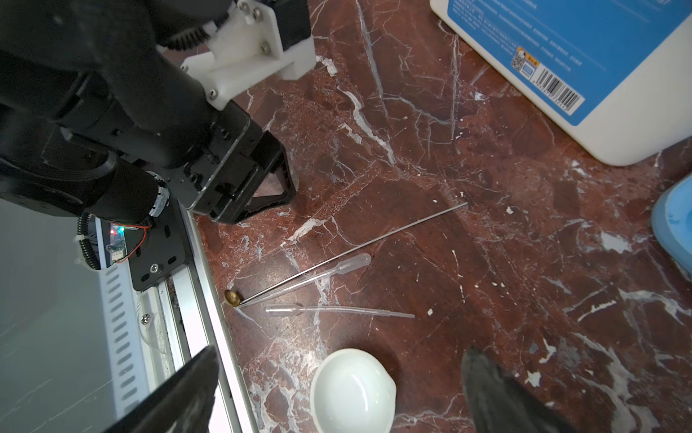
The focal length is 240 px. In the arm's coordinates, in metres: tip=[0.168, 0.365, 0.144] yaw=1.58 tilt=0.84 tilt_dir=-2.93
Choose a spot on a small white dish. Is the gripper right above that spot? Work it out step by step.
Small white dish: pixel (351, 388)
Where the gripper would land: (367, 332)
Gap right in the picture: about -0.013 m
Gap up in the picture: about -0.040 m
Picture right, in the arm's axes = (cos(yaw), sin(yaw)) = (cos(1.58), sin(1.58)) = (-0.009, 1.000)
Picture up, in the arm's axes = (-sin(yaw), cos(yaw)) = (-1.000, -0.009)
Move = gap right * picture right + gap up * picture up = -0.013 * (-0.009, 1.000) + (-0.040) * (-1.000, -0.009) = (0.040, -0.013) m
Goal = tip + move = (0.168, 0.365) + (0.040, -0.013) = (0.208, 0.352) m
Distance to move = sqrt(0.040^2 + (-0.013)^2) = 0.042 m
Lined up (within 0.02 m)? 0.042 >= 0.02, so no
